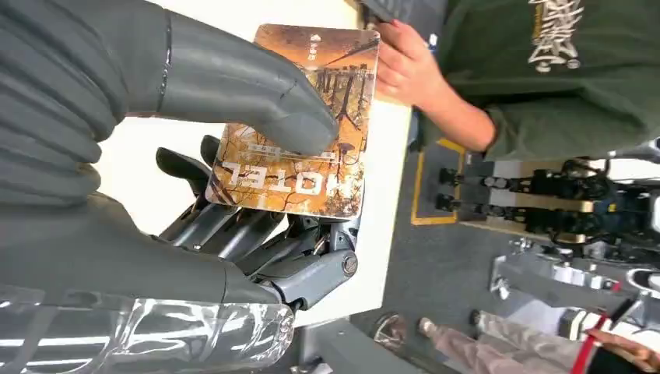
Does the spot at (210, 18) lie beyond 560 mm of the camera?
no
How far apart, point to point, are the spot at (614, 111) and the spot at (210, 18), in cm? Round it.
63 cm
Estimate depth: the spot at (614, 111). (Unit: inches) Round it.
22 in
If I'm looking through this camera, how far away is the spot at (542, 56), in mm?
604 mm
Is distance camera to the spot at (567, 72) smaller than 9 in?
no
